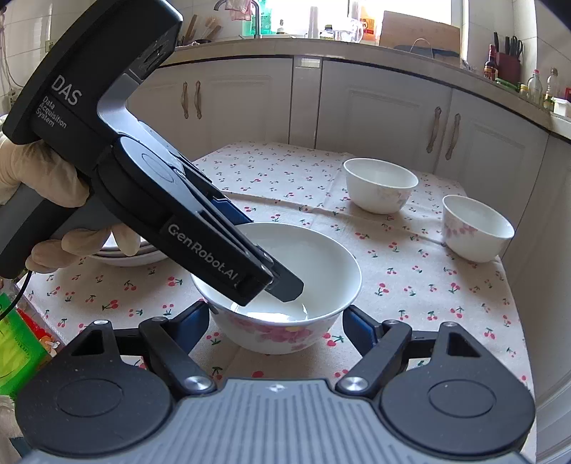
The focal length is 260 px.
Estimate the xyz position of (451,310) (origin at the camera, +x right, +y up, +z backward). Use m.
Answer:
(0.166, -0.063, -0.208)

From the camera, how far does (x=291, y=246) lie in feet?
0.62

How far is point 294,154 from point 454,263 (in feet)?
1.31

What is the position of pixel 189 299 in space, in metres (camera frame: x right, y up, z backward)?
(-0.076, -0.048, -0.221)

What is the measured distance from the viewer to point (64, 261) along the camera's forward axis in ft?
0.38

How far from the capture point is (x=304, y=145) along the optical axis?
791 millimetres

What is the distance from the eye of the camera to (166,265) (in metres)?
0.26

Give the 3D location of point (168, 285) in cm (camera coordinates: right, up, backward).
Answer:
(-10.1, -3.8, -23.2)

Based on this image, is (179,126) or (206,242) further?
(179,126)

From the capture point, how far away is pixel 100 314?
0.644 feet

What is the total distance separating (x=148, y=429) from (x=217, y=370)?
0.14 meters

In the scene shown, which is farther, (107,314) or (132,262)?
(132,262)

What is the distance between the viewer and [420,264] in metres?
0.27

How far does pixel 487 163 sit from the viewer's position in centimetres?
58.0

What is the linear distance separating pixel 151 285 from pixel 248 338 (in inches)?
6.04

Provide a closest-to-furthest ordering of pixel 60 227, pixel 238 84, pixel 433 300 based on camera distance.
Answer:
pixel 60 227 < pixel 433 300 < pixel 238 84

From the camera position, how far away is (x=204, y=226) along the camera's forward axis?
3.45 inches

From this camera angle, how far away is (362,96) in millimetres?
640

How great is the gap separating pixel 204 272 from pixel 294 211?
0.26m

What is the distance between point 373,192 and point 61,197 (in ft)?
1.05

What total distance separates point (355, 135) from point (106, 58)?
76.0 centimetres

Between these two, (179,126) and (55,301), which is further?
(179,126)

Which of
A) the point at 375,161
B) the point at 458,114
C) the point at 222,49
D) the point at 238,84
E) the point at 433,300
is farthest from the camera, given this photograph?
the point at 238,84
